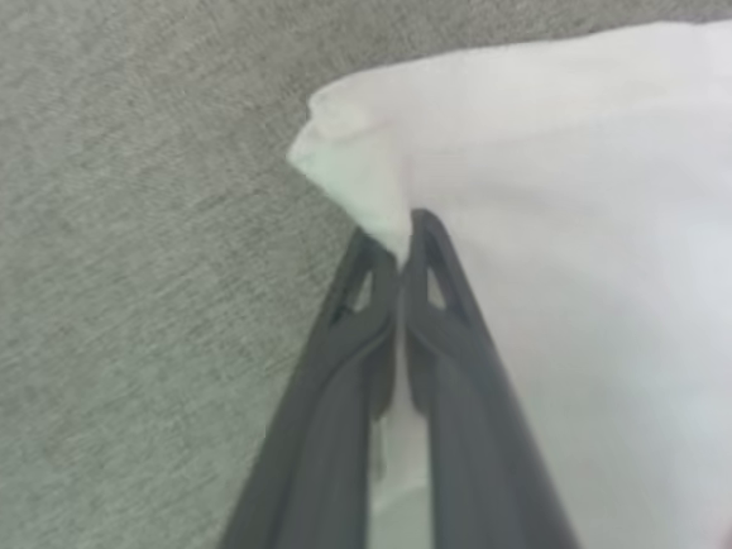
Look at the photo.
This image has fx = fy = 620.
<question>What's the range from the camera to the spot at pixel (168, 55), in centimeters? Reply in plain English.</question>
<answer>The depth of the spot at pixel (168, 55) is 12.6 cm.</answer>
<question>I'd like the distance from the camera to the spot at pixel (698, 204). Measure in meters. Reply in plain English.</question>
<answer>The camera sees the spot at pixel (698, 204) at a depth of 0.114 m.</answer>
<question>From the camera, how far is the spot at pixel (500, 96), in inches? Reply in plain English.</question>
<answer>The spot at pixel (500, 96) has a depth from the camera of 4.6 in.</answer>
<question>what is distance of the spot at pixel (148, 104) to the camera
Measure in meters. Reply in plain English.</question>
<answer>In this image, the depth of the spot at pixel (148, 104) is roughly 0.127 m.</answer>
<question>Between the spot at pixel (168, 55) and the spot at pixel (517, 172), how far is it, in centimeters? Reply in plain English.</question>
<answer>As the crow flies, the spot at pixel (517, 172) to the spot at pixel (168, 55) is 7.5 cm.</answer>
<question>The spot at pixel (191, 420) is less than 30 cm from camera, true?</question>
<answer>yes</answer>
